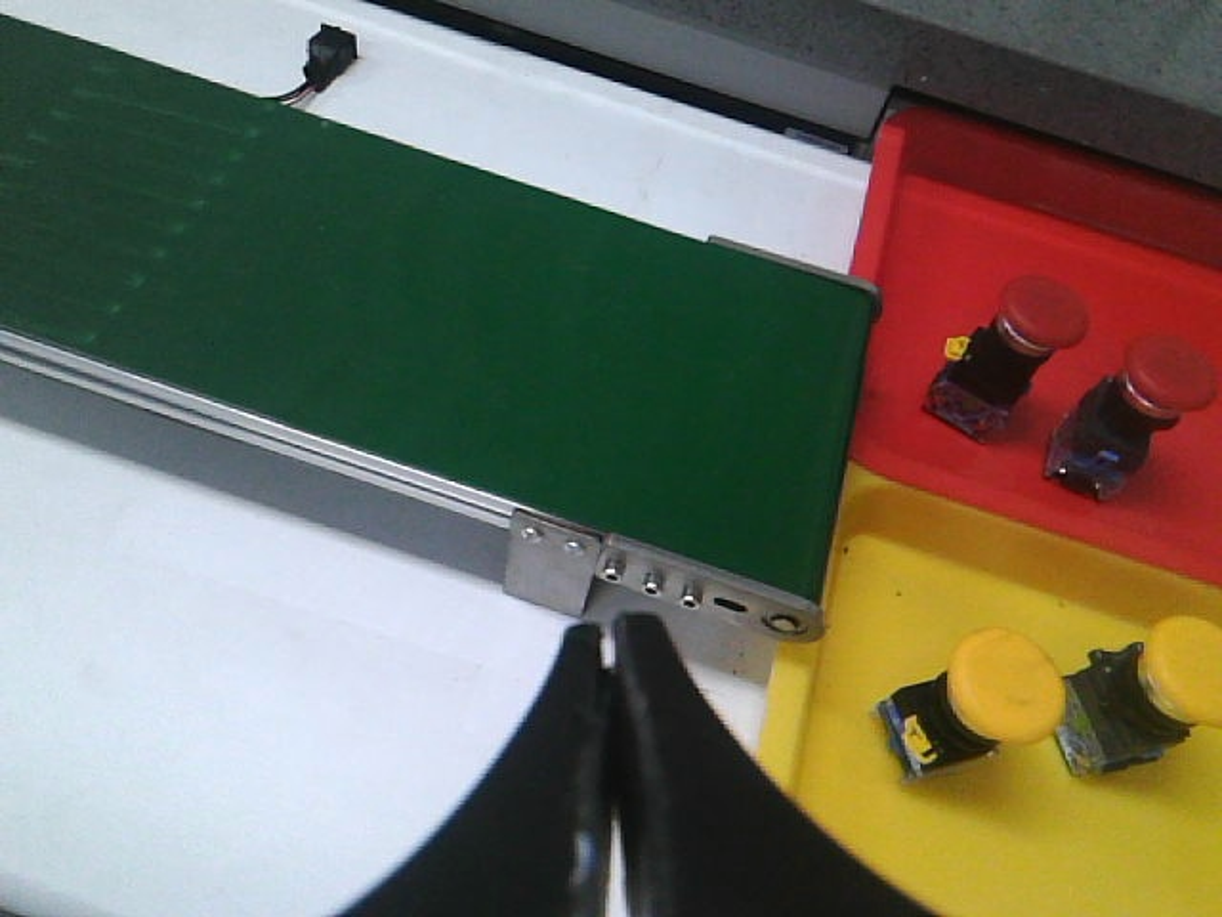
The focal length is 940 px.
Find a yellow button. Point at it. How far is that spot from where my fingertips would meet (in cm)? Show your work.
Where the fingertips would meet: pixel (629, 694), depth: about 11.7 cm
Yellow button: pixel (1003, 682), depth: about 30.5 cm
Ahead = object depth - fingertip depth = 30.5 - 11.7 = 18.8 cm
Right of the fingertips: about 12.5 cm
Down from the fingertips: about 4.7 cm
Straight-line distance = sqrt(ahead^2 + right^2 + down^2) = sqrt(18.8^2 + 12.5^2 + 4.7^2) = 23.1 cm
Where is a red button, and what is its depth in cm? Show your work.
Location: (1041, 310)
Edge pixels: (1003, 292), (1085, 333)
Size in the image = sqrt((1085 - 1003)^2 + (333 - 292)^2) = 92 px
True size: about 3.7 cm
Depth = focal length * true size / size in the image = 940 * 3.7 / 92 = 37.8 cm
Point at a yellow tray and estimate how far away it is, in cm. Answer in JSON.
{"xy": [1007, 835], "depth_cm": 35.3}
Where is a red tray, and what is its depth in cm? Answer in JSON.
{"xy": [978, 205], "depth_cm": 53.8}
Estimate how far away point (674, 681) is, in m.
0.096
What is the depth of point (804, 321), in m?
0.383
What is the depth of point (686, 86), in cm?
55.9
